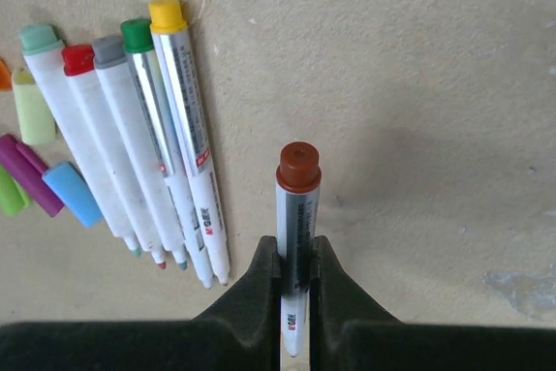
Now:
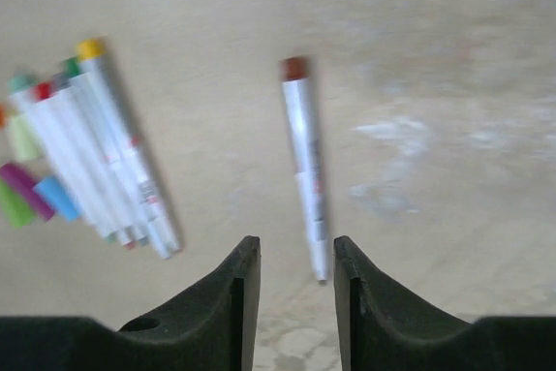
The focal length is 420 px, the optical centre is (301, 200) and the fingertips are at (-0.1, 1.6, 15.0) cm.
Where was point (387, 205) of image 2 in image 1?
[533, 301]
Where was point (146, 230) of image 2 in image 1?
[192, 255]
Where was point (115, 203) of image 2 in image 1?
[156, 220]
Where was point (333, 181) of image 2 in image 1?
[475, 260]
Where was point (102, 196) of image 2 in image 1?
[140, 208]
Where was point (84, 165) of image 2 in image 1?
[122, 169]
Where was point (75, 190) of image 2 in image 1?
[100, 193]
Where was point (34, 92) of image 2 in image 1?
[60, 59]
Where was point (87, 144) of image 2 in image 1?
[131, 147]
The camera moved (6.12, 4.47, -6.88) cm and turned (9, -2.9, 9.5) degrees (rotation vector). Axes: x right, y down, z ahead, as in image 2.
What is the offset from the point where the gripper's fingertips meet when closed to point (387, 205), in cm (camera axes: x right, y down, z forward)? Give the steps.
In image 1: (533, 301)
Lens distortion: small
With the camera's turn undone = (533, 301) rotated by (-9, 2.9, -9.5) degrees = (593, 333)
Shift in x = 593 - 387 = 206 px
Pixels from centre = 593 - 301 = 292 px
Depth = (focal length · move right - pixels from centre · move ahead) / shift = (420 · 6.12 - 292 · (-6.88)) / 206 = (2570.4 - (-2008.96)) / 206 = 4579.36 / 206 = 22.2 cm
Right of the camera = (x - centre x) · depth / focal length = (387 - 301) · 22.2 / 420 = 4.5 cm
Down from the camera = (y - centre y) · depth / focal length = (205 - 200) · 22.2 / 420 = 0.3 cm
From the fingertips = (right, down, depth) - fingertips = (4.5, 0.3, 22.2) - (-0.1, 1.6, 15.0) = (4.6, -1.3, 7.2) cm
If I closed now, would that point be between the fingertips? no
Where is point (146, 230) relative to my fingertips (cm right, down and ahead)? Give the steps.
In image 1: (192, 255)
Lens distortion: small
With the camera's turn undone = (192, 255) rotated by (-9, 2.9, -9.5) degrees = (227, 339)
Shift in y = 339 - 230 = 109 px
Pixels from centre = 339 - 200 = 139 px
Depth = (focal length · move down - pixels from centre · move ahead) / shift = (420 · 4.47 - 139 · (-6.88)) / 109 = (1877.4 - (-956.32)) / 109 = 2833.72 / 109 = 26.0 cm
Right of the camera = (x - centre x) · depth / focal length = (146 - 301) · 26.0 / 420 = -9.6 cm
Down from the camera = (y - centre y) · depth / focal length = (230 - 200) · 26.0 / 420 = 1.9 cm
From the fingertips = (right, down, depth) - fingertips = (-9.6, 1.9, 26.0) - (-0.1, 1.6, 15.0) = (-9.5, 0.3, 11.0) cm
If I closed now, would that point be between the fingertips? no
